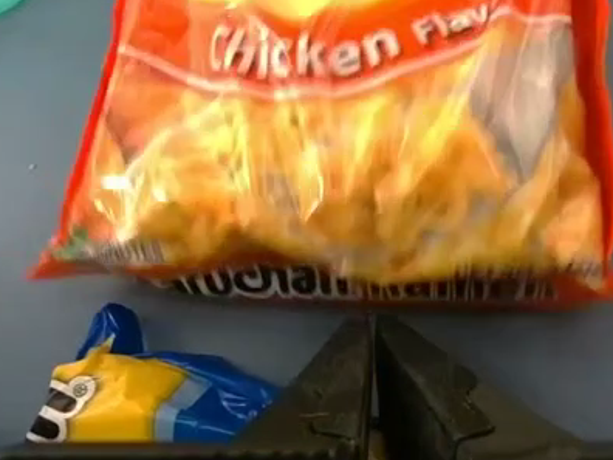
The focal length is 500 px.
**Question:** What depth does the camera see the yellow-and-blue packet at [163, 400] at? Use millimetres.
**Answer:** Around 95 mm.

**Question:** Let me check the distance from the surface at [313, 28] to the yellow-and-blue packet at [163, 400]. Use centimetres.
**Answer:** Straight line: 7.8 cm.

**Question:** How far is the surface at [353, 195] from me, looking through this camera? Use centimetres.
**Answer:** Around 8.8 cm.

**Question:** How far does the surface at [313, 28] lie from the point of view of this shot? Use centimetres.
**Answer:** I'd estimate 10.1 cm.

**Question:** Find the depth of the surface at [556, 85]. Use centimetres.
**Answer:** 8.8 cm or so.

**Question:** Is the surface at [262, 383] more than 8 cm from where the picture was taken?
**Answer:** yes

